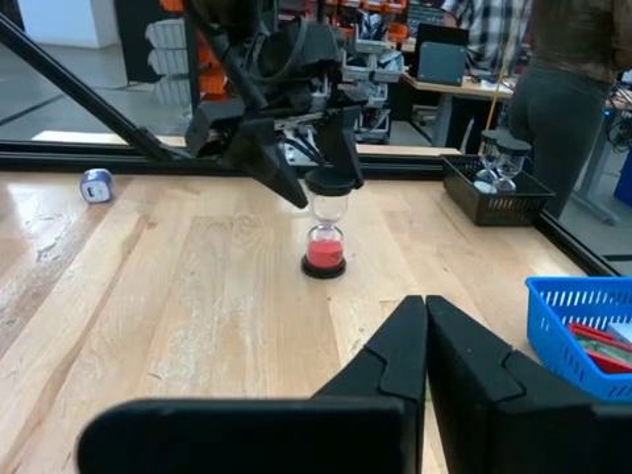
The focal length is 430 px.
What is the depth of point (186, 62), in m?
2.331
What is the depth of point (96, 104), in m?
0.541
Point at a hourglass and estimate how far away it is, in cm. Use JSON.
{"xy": [328, 183], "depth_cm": 38.7}
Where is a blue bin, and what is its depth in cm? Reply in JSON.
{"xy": [594, 302], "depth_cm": 37.3}
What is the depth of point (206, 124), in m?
0.317
